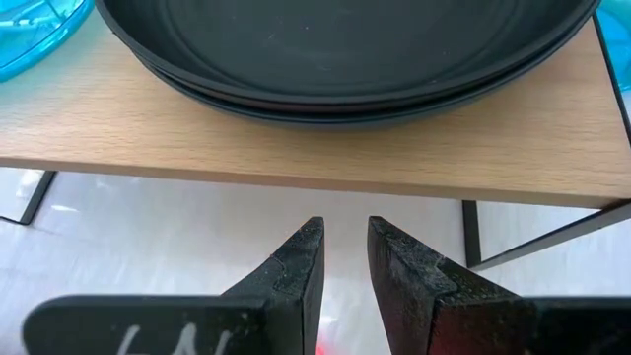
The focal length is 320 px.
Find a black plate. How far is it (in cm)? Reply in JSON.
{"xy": [322, 52], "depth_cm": 13.7}
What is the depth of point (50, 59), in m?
0.168
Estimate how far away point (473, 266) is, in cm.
23.9
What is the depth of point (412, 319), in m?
0.069
